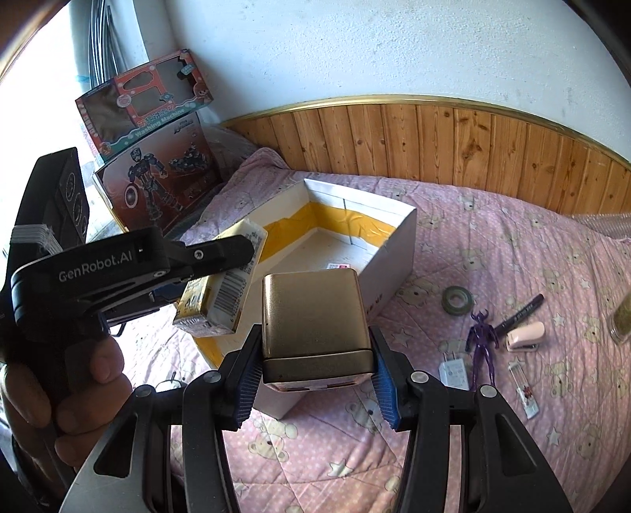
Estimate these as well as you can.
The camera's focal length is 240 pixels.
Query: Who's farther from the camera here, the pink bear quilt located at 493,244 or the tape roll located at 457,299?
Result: pink bear quilt
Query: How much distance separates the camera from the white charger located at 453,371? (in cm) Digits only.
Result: 23.0
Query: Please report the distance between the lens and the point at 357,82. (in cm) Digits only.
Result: 46.7
